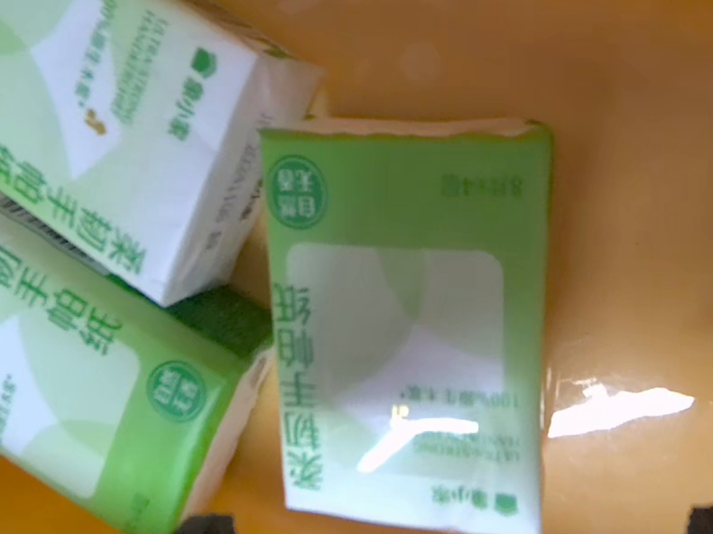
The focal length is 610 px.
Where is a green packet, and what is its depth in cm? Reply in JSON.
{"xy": [408, 210], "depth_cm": 10.7}
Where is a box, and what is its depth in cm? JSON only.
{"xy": [83, 78], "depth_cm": 11.5}
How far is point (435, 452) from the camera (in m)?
0.115
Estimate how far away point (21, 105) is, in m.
0.119
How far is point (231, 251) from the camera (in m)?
0.137
